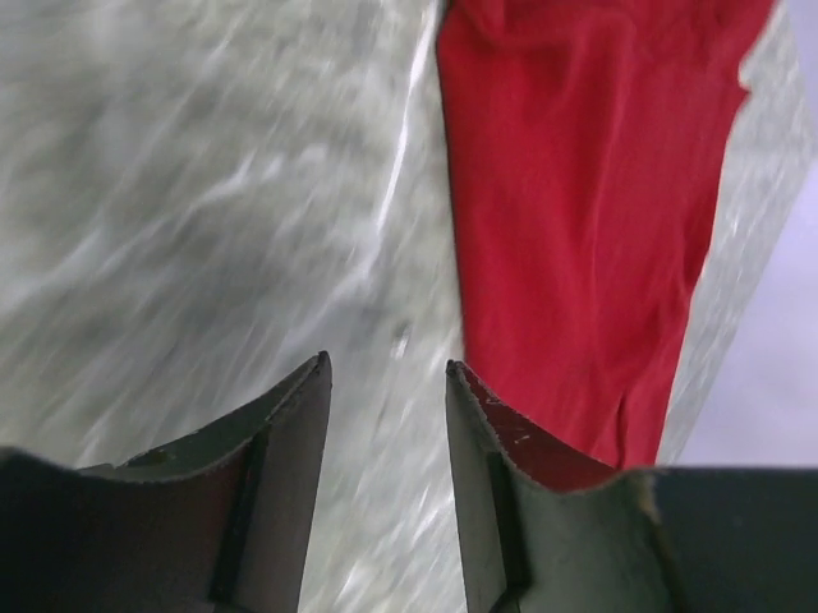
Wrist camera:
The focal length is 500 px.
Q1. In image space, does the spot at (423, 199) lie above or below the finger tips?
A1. The spot at (423, 199) appears above the finger tips in the photo.

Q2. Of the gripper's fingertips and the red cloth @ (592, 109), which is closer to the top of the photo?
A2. The red cloth @ (592, 109) is nearer the top of the photo than the gripper's fingertips.

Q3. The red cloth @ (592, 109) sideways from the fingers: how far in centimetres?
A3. Roughly 8.1 cm right for the red cloth.

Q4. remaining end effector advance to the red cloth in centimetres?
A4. Roughly 11.5 cm ahead of the tips.

